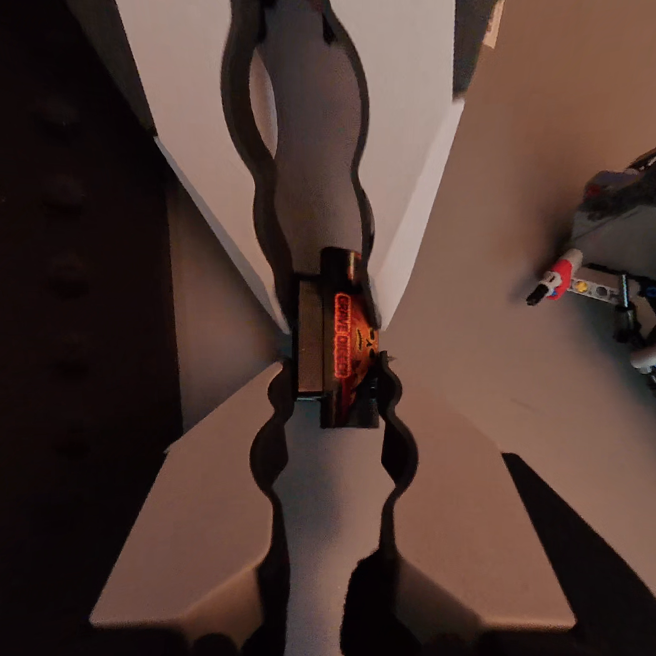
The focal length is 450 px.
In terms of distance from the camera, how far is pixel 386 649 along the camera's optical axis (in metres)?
0.14

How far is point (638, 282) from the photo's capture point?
18.2 centimetres

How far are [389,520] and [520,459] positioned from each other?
33 mm

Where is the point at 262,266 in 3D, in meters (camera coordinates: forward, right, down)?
(0.129, -0.018, -0.015)

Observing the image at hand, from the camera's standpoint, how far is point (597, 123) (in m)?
0.23

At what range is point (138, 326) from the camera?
0.13m

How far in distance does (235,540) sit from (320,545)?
86mm

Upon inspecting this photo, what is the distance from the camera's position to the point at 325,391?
0.13 meters

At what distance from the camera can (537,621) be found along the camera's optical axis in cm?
5.6

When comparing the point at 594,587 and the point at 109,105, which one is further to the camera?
the point at 109,105

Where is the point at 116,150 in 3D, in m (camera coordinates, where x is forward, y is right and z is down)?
(0.137, -0.059, -0.047)

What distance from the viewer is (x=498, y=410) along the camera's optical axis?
178 millimetres

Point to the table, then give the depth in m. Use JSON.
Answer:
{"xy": [522, 161], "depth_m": 0.211}

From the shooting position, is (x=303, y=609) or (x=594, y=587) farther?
(x=303, y=609)

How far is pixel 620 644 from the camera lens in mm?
53

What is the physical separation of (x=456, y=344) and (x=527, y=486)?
10.2 cm

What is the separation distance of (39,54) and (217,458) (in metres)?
0.12
